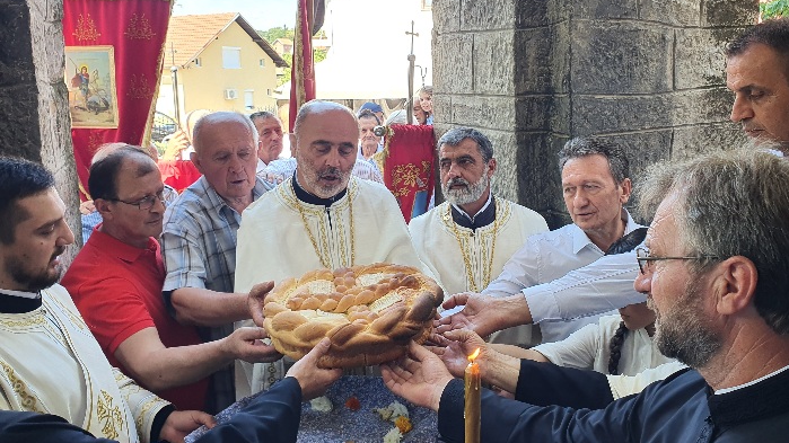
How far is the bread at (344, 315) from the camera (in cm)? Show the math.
Edges: (262, 323), (442, 302)
Actual size ≈ 35.5 cm
Size in pixels = √((442 − 262)² + (323 − 302)²) = 181 px
Focal length ≈ 680 px
Depth = focal length × actual size ÷ size in pixels = 680 × 35.5 ÷ 181 = 133.4 cm
